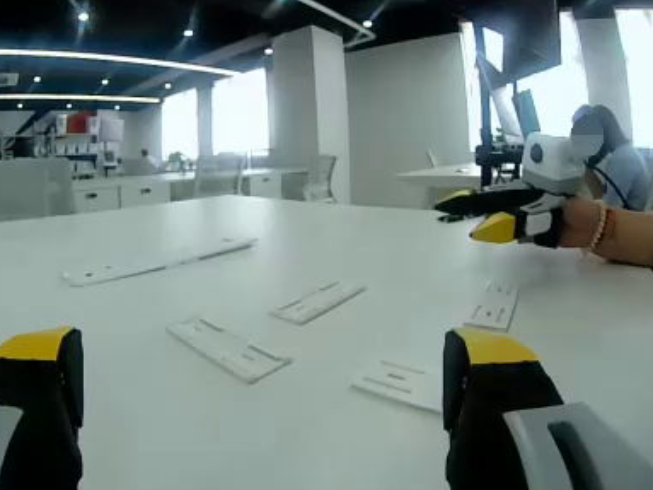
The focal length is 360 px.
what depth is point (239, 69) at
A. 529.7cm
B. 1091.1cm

A. 529.7cm

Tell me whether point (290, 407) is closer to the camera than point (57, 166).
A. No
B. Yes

B. Yes

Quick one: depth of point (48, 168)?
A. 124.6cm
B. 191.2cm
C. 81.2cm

C. 81.2cm

